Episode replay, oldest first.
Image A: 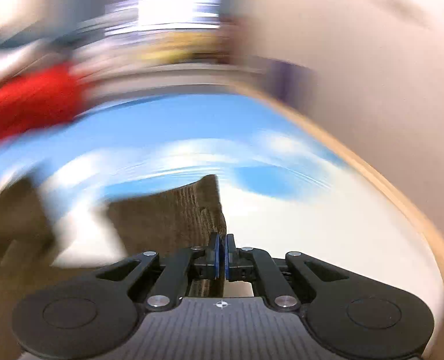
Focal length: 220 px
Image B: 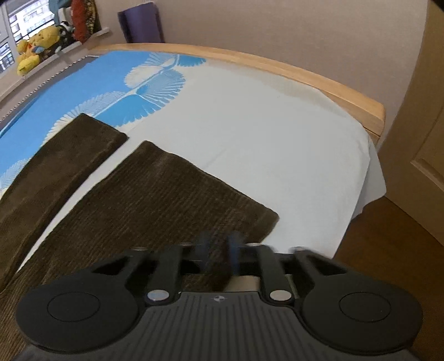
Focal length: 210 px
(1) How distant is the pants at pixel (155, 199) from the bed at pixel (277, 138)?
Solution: Approximately 8.0 inches
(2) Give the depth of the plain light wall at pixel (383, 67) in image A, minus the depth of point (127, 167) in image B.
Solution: 13.6 inches
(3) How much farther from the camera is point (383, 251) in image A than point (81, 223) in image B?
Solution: 2.1 inches
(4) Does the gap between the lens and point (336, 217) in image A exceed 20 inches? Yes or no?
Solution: No
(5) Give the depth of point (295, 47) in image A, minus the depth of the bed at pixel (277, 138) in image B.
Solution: 31.4 inches
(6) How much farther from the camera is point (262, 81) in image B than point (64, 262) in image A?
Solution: 7.1 inches
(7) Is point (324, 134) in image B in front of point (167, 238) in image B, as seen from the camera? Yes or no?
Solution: No
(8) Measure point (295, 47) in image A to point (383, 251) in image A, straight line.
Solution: Approximately 49.9 inches
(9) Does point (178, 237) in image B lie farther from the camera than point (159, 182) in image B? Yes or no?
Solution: No
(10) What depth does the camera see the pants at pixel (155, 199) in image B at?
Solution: Approximately 10.3 inches
